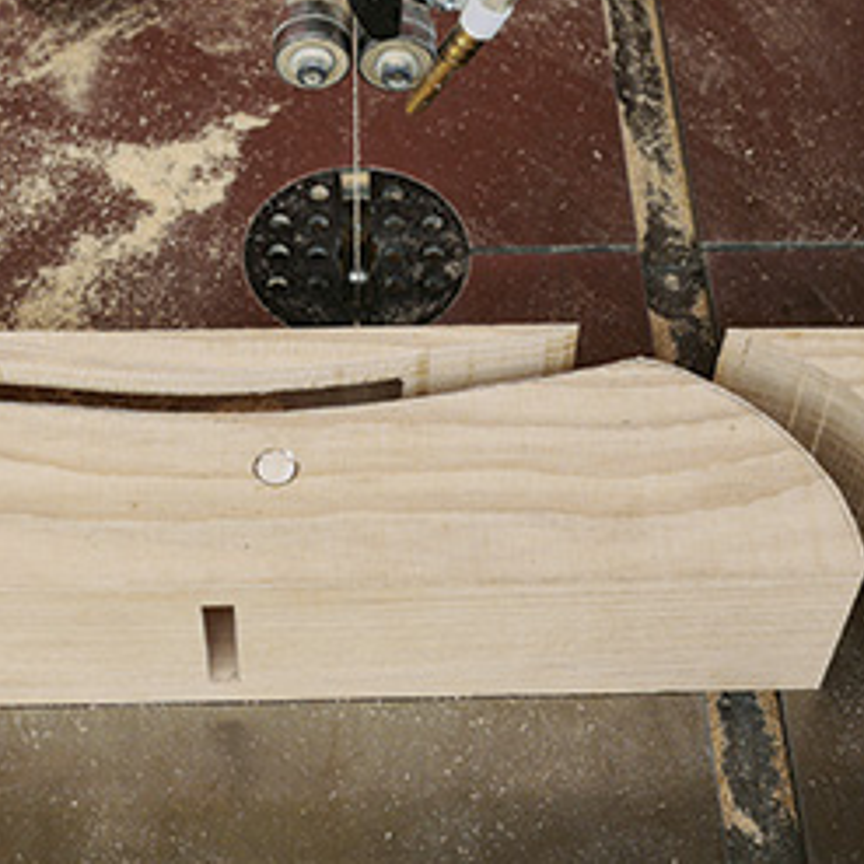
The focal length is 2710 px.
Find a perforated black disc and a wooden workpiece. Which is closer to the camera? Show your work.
Perforated black disc: pixel (355, 250), depth ~ 90.0 cm
Wooden workpiece: pixel (323, 508), depth ~ 78.8 cm
Comparison: 78.8 < 90.0
Closer: wooden workpiece
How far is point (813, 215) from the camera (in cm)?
92.1
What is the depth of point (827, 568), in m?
0.771
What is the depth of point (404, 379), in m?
0.836
